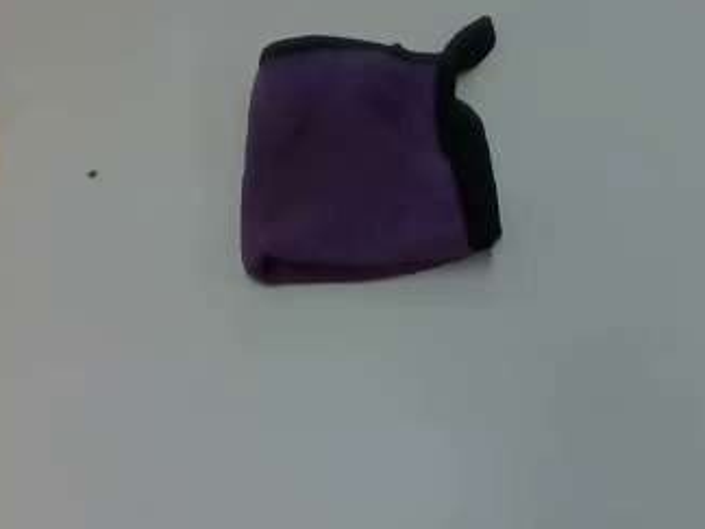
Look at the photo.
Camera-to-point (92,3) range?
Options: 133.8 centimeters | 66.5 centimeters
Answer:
66.5 centimeters
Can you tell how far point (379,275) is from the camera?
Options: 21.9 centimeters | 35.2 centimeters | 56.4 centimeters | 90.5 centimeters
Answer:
56.4 centimeters
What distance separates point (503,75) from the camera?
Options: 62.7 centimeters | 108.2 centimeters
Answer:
62.7 centimeters
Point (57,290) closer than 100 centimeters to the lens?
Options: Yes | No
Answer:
Yes
